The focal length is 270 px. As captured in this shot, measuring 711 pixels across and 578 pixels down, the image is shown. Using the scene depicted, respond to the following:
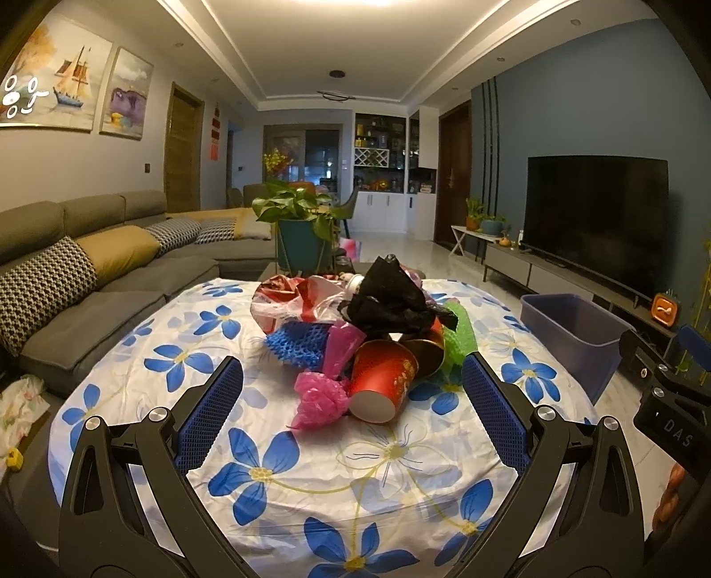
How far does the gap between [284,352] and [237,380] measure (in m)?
0.211

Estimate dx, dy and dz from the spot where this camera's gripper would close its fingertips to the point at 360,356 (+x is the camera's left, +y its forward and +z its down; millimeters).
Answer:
(-9, 186, 52)

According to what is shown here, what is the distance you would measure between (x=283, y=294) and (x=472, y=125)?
3.902 meters

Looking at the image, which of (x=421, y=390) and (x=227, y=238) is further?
(x=227, y=238)

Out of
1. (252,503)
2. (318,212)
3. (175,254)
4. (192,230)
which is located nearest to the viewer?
(252,503)

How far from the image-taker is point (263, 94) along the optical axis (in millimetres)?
3858

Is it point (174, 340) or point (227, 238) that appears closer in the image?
point (174, 340)

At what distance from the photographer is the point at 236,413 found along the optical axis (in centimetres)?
26.1

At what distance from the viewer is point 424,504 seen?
176 mm

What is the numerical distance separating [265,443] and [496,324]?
1.331ft

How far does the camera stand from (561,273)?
1.540 metres

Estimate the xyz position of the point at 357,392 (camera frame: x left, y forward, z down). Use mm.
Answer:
(-4, 264, 112)

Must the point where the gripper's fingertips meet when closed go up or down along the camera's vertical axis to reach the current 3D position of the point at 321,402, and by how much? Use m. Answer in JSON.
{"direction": "down", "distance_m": 0.080}

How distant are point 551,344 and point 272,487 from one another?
491 mm

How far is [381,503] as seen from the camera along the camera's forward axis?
0.585ft

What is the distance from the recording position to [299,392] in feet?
0.842

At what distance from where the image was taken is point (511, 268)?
206.5cm

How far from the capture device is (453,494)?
0.600 feet

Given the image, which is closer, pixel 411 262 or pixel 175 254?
pixel 175 254

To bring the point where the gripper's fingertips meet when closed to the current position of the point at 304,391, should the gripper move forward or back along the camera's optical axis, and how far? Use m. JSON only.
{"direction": "forward", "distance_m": 0.123}

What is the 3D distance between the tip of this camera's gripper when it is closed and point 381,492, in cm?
16.5

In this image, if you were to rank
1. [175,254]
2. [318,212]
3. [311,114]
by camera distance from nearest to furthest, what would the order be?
[318,212], [175,254], [311,114]

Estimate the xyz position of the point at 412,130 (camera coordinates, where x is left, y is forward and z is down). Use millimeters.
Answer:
(-1122, 4530, -2940)

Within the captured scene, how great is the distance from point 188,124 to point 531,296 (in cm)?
387.7

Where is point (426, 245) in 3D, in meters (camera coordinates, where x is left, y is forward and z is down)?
(-1.165, 4.218, -0.612)

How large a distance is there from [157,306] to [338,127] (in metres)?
4.927

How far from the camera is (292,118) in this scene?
451.7 cm
